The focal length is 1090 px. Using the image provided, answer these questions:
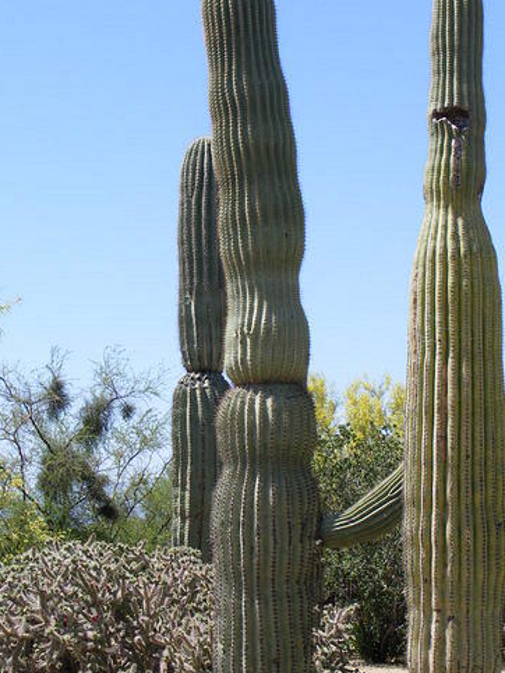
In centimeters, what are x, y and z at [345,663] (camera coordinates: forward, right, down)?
(572, 49, 172)

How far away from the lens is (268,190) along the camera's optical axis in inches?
219

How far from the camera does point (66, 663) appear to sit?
19.9 feet

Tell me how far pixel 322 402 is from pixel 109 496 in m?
9.82

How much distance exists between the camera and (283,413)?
526 centimetres

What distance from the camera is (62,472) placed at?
21.5m

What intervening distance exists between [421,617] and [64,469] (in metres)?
17.3

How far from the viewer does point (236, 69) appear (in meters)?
5.73

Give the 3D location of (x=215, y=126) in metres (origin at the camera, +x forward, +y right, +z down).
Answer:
(5.74, -0.19, -1.10)

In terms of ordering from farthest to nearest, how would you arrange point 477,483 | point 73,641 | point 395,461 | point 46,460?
point 46,460, point 395,461, point 73,641, point 477,483

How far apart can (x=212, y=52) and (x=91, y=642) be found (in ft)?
10.5

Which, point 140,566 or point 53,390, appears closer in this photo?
point 140,566

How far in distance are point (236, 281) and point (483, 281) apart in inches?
50.6

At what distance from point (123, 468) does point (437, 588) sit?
18.0m

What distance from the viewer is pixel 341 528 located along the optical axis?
539 cm

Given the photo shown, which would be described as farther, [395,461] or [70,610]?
[395,461]

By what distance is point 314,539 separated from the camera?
17.5 feet

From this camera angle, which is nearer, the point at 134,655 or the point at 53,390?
the point at 134,655

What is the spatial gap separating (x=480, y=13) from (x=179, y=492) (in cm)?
379

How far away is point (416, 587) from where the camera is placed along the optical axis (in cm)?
487

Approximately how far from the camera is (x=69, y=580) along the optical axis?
6.18 meters

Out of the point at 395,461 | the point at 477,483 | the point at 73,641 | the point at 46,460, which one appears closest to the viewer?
the point at 477,483

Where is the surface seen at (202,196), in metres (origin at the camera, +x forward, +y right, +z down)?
(7.88, -0.36, -1.01)
